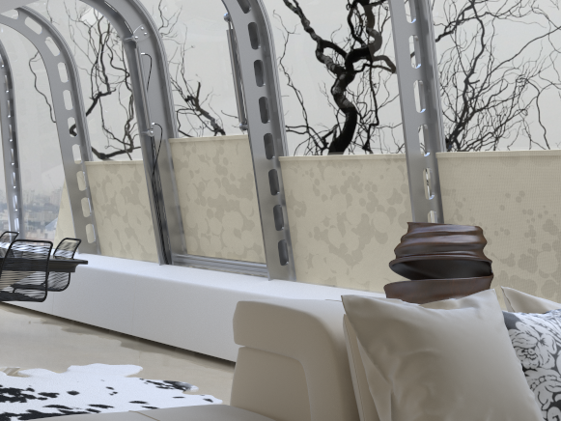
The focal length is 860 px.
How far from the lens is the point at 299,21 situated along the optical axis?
6.59 metres

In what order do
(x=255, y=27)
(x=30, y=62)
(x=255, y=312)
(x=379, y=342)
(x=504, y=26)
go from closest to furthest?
(x=379, y=342) → (x=255, y=312) → (x=504, y=26) → (x=255, y=27) → (x=30, y=62)

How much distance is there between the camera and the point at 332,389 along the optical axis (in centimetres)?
273

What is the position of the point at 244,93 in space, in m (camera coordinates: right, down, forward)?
(-0.28, -0.93, 6.76)

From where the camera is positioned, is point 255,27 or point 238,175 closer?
point 255,27

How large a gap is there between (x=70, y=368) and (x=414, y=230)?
2.77 metres

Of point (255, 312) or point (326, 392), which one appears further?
point (255, 312)

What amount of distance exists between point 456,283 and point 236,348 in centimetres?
262

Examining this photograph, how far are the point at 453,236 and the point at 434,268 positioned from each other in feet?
1.68

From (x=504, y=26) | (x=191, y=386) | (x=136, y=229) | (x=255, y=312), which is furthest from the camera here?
(x=136, y=229)

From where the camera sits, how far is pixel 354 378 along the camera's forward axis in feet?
8.80

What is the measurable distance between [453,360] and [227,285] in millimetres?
4656

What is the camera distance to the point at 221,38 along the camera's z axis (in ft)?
23.9

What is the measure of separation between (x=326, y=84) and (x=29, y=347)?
10.7 ft

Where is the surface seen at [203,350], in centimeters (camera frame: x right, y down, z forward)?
(-65, 117, 716)

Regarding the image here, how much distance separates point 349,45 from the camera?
20.7 feet

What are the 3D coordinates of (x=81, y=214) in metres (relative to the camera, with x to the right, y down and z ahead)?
(-2.18, 0.05, 9.26)

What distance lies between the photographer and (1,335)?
24.7ft

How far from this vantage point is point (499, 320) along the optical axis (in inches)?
108

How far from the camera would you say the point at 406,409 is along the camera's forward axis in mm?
2494

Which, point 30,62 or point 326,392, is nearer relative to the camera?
point 326,392

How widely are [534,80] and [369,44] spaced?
1.30m

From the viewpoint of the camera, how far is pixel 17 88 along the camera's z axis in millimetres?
10134
